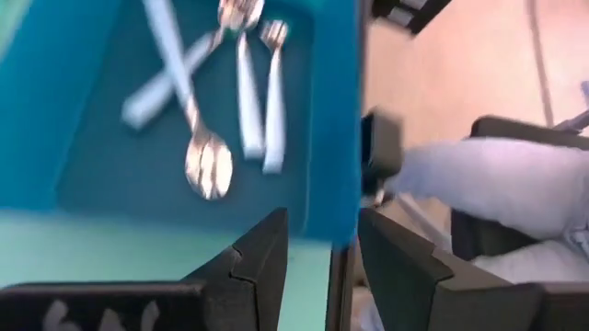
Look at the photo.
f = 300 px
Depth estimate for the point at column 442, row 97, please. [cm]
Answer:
Estimated at 147.2 centimetres.
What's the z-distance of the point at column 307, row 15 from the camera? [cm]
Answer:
29.1 centimetres.
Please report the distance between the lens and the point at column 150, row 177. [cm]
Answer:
20.0 centimetres or so.
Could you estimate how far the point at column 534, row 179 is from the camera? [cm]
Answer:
Somewhere near 58.0 centimetres.
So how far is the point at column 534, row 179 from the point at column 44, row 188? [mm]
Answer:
About 738 millimetres.
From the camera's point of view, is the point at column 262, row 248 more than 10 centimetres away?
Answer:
no
